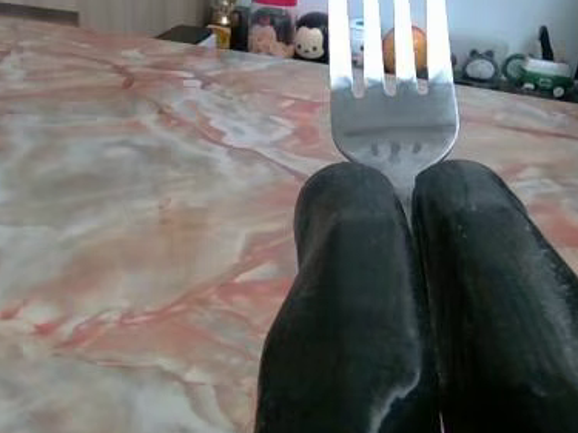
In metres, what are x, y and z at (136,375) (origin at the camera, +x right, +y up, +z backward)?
(-0.068, -0.071, -0.282)

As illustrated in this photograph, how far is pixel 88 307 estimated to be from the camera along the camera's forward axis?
12.64 inches

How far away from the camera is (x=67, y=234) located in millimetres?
381

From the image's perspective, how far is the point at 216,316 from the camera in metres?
0.323

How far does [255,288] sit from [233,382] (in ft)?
0.241

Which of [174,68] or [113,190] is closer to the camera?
[113,190]

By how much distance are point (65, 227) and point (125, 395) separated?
0.498ft

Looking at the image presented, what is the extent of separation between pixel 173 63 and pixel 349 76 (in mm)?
662

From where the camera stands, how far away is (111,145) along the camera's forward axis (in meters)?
0.507

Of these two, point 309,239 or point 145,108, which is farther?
point 145,108

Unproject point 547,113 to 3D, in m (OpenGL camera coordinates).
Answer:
(0.308, 0.123, -0.715)

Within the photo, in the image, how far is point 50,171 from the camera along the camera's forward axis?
0.455 metres

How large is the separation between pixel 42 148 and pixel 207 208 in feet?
0.527

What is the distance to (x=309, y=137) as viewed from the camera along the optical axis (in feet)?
1.858

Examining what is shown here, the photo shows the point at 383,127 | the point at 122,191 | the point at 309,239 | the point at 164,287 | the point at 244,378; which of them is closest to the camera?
the point at 309,239

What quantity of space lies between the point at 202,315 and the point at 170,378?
4.7 centimetres

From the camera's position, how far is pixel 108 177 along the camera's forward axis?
45.6 cm

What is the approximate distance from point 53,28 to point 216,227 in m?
0.577

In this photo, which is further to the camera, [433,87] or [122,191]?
[122,191]

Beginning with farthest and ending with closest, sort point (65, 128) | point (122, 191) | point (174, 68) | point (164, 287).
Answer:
point (174, 68) > point (65, 128) > point (122, 191) > point (164, 287)

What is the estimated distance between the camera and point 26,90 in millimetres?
613

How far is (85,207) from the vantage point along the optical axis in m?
0.414

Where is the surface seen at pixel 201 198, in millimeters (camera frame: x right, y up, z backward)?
(-62, 13, -439)
